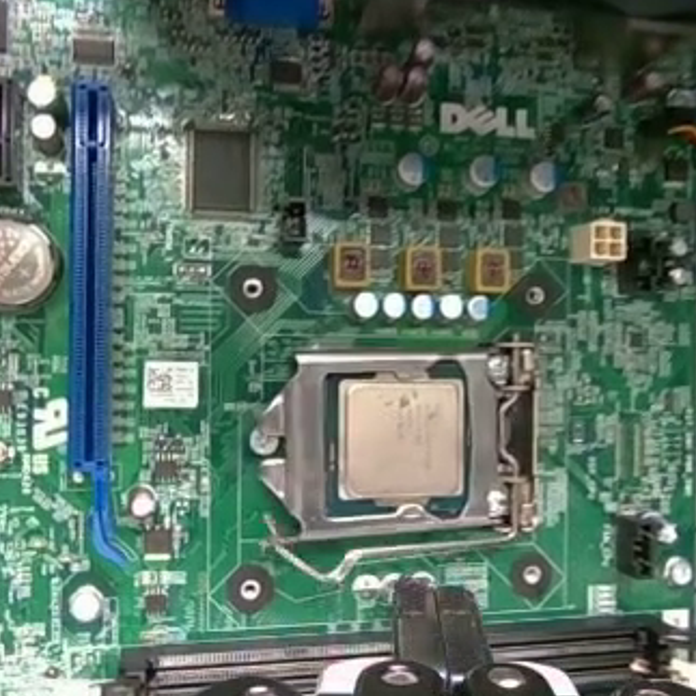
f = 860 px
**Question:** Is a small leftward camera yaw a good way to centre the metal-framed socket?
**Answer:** No.

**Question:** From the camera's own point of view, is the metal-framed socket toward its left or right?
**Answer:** Right.

